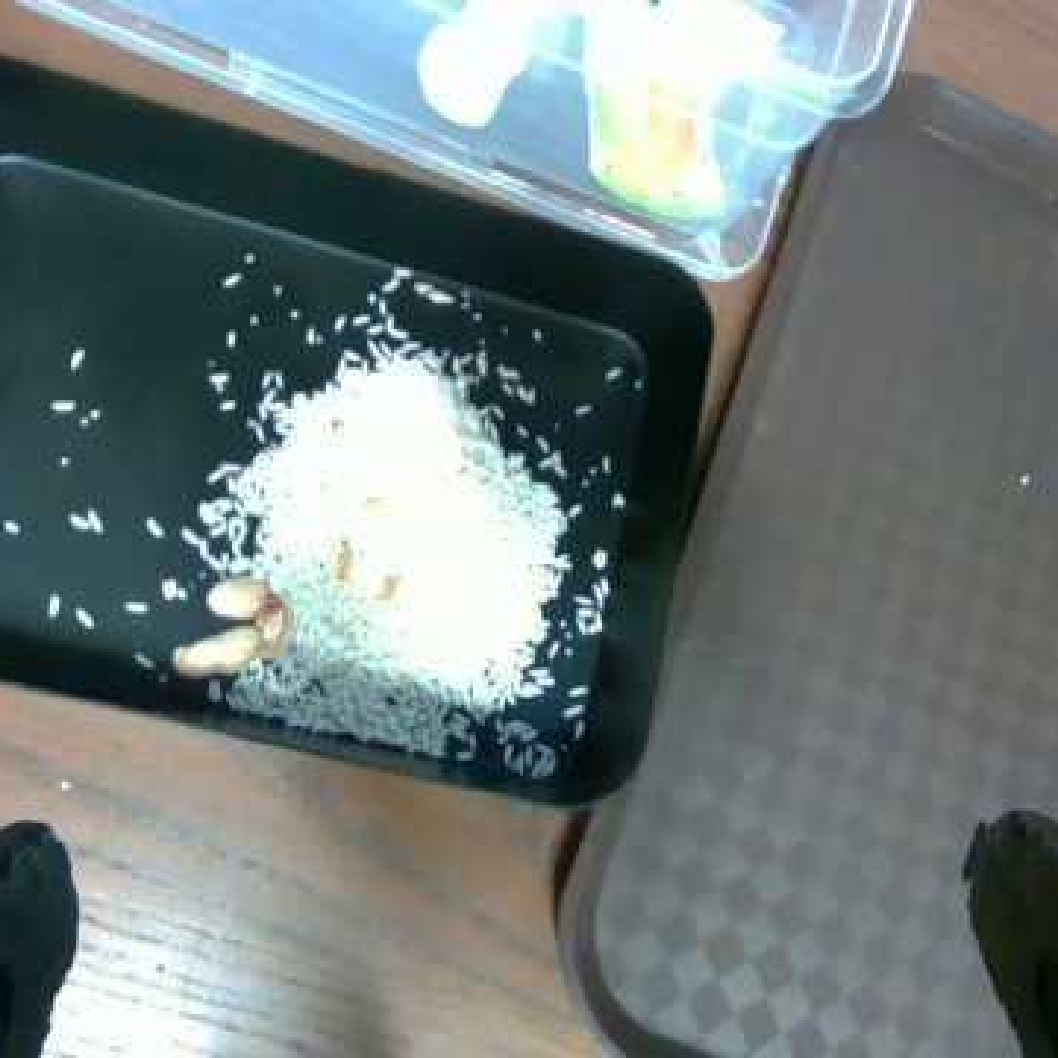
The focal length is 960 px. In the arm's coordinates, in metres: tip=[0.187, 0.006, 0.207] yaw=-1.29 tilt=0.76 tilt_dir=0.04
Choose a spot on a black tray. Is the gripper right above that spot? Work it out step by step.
Black tray: pixel (54, 210)
Spot straight below the gripper: (358, 820)
Offset right in the image ≈ -0.115 m
Offset up in the image ≈ 0.202 m
Image right, in the arm's axes = (cos(yaw), sin(yaw)) = (cos(-1.29), sin(-1.29)) = (0.277, -0.961)
Image up, in the arm's axes = (-sin(yaw), cos(yaw)) = (0.961, 0.277)
Move = offset right × image right + offset up × image up = -0.115 × (0.277, -0.961) + 0.202 × (0.961, 0.277) = (0.162, 0.166) m
New position = tip + move = (0.187, 0.006) + (0.162, 0.166) = (0.349, 0.172) m
Length of the move = √(0.162² + 0.166²) = 0.232 m
Lined up (within 0.02 m)? 0.232 ≥ 0.02, so no
